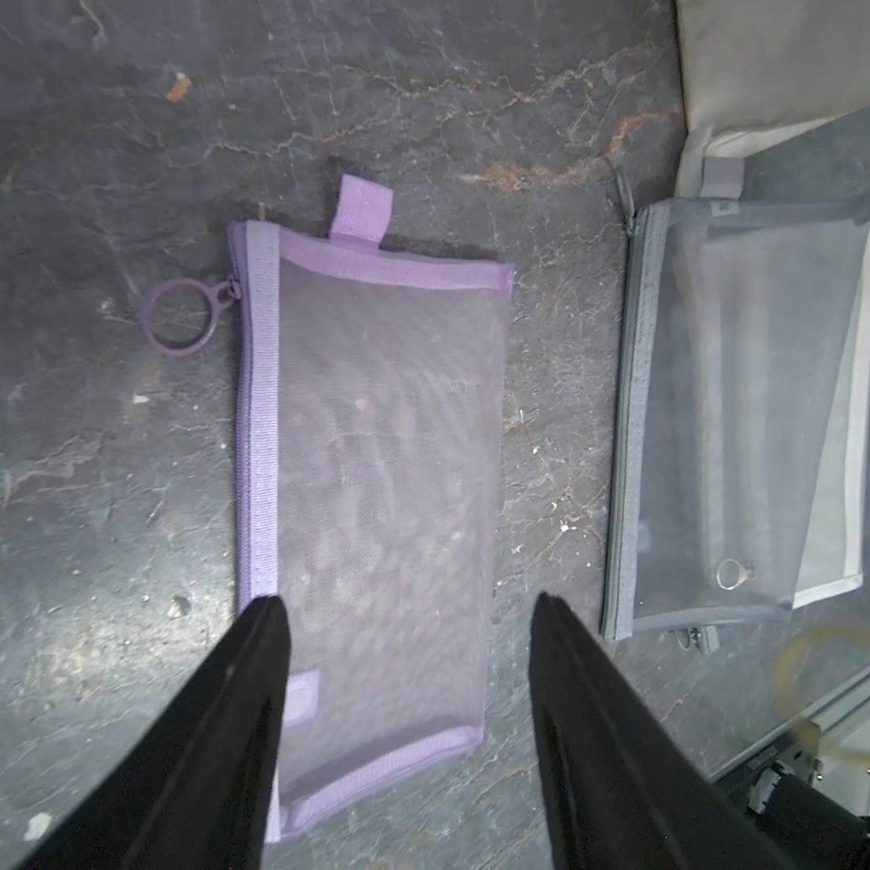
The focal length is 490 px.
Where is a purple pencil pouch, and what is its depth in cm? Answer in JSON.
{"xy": [373, 357], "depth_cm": 19.3}
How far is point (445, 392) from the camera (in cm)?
21.2
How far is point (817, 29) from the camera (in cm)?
22.6
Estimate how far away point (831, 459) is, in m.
0.285
